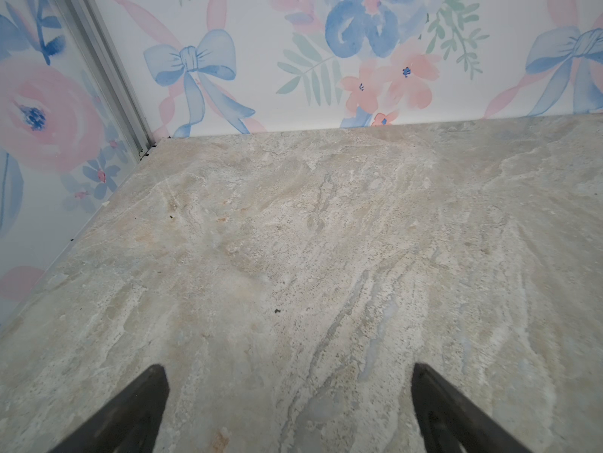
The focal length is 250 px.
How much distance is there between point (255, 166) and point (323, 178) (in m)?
0.10

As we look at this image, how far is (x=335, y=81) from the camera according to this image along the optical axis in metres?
0.40

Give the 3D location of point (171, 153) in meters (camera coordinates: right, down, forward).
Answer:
(-0.204, -0.105, 0.388)

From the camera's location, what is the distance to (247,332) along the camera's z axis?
18.3 cm

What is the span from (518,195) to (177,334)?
0.34 metres

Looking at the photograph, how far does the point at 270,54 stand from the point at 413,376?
41.5cm

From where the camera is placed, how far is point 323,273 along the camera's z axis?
216mm

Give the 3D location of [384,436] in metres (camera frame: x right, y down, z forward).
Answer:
(0.045, 0.107, 0.139)

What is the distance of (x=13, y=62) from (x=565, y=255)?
56.9 cm

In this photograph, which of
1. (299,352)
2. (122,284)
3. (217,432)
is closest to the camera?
(217,432)

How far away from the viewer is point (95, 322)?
194 mm

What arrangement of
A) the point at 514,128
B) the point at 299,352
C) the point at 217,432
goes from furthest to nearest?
1. the point at 514,128
2. the point at 299,352
3. the point at 217,432

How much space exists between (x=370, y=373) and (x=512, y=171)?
28.1 cm

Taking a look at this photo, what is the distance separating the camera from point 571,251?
0.22 m

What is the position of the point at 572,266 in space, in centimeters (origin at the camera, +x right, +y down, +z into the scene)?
(21.3, 3.0, 20.9)

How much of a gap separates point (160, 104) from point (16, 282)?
0.30m

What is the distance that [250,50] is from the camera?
37.4cm

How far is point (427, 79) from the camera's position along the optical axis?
15.83 inches

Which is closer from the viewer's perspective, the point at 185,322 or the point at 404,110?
the point at 185,322

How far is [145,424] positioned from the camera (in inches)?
3.00

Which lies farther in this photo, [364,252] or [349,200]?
[349,200]

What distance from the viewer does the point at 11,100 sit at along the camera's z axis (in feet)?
0.87

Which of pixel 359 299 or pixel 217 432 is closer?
pixel 217 432
